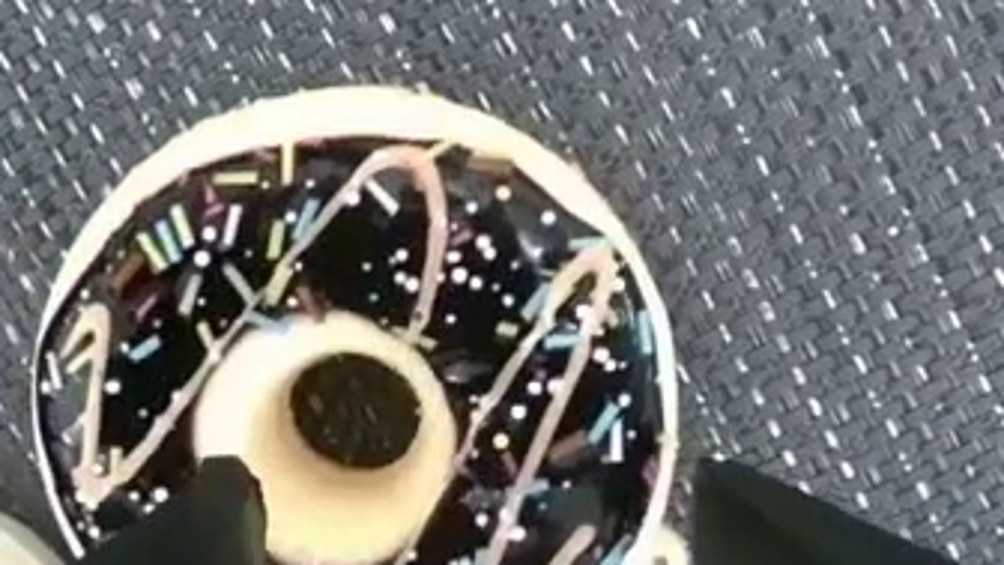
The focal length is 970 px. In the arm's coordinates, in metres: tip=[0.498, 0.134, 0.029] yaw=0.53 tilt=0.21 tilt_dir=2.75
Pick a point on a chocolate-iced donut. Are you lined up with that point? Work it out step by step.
Chocolate-iced donut: at (348, 431)
Spot straight below the gripper: (481, 497)
Offset right in the picture ≈ -0.016 m
Offset up in the picture ≈ 0.004 m
Picture right, in the arm's axes = (cos(yaw), sin(yaw)) = (cos(0.53), sin(0.53)) = (0.863, 0.506)
Picture up, in the arm's axes = (-sin(yaw), cos(yaw)) = (-0.506, 0.863)
Move = offset right × picture right + offset up × picture up = -0.016 × (0.863, 0.506) + 0.004 × (-0.506, 0.863) = (-0.016, -0.005) m
Goal = tip + move = (0.498, 0.134) + (-0.016, -0.005) = (0.482, 0.129) m
Distance to move = √((-0.016)² + (-0.005)²) = 0.017 m
Lined up (within 0.02 m)? 0.017 < 0.02, so yes
